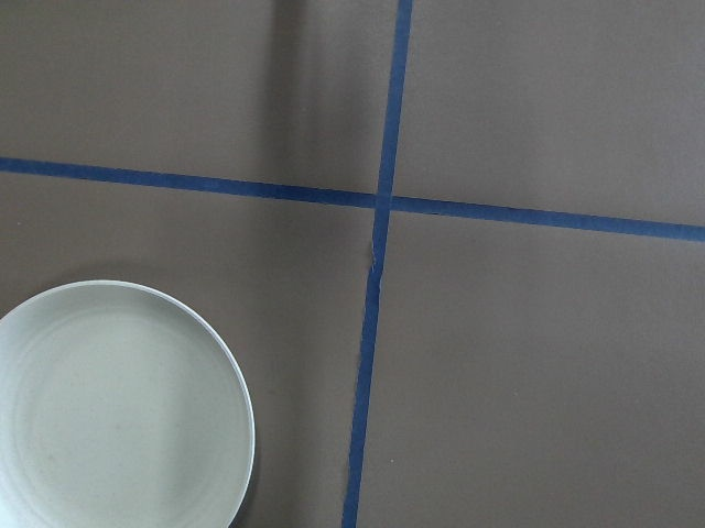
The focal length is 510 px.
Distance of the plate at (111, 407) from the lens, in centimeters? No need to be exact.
36 centimeters
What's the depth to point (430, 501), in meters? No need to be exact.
0.35 meters
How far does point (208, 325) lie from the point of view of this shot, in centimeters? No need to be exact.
34 centimeters
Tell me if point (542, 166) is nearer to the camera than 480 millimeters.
yes
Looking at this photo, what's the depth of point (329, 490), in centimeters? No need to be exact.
35 centimeters
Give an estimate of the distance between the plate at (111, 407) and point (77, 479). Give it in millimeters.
56 millimeters
